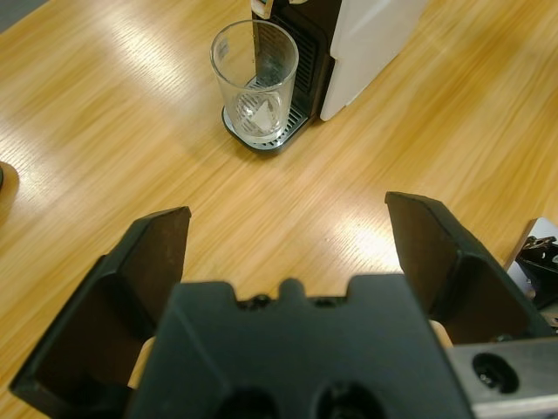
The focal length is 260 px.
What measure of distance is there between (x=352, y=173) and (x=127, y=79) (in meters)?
0.304

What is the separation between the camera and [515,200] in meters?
0.320

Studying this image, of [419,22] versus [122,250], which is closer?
[122,250]

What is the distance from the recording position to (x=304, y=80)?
260mm

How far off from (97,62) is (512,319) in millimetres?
459

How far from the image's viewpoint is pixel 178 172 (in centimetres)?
29.8

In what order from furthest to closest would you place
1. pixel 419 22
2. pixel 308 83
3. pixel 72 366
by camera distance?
pixel 419 22
pixel 308 83
pixel 72 366

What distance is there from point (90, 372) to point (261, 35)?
0.885ft

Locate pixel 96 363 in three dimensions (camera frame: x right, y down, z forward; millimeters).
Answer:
(-51, 37, 69)

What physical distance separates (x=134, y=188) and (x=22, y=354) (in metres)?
0.195

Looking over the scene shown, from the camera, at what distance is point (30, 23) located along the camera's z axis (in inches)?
13.18

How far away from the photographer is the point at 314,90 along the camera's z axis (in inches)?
10.22

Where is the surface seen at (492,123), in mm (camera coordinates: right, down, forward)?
(279, -138, 345)

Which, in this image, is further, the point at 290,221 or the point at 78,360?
the point at 290,221

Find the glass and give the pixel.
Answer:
[255, 83]

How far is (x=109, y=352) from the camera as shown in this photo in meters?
0.074

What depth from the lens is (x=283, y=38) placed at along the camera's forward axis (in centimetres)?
22.3

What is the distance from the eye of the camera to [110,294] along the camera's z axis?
0.248ft
